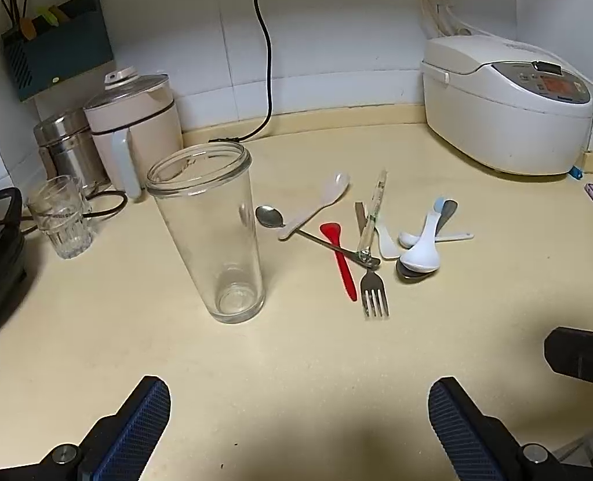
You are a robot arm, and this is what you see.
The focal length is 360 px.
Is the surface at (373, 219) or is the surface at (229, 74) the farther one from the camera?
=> I'd go with the surface at (229, 74).
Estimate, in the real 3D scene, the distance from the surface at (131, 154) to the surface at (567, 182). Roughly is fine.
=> approx 0.77 m
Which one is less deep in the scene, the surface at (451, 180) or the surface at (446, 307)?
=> The surface at (446, 307), by the look of it.
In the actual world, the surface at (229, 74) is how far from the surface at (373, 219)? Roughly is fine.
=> It's about 0.46 m.
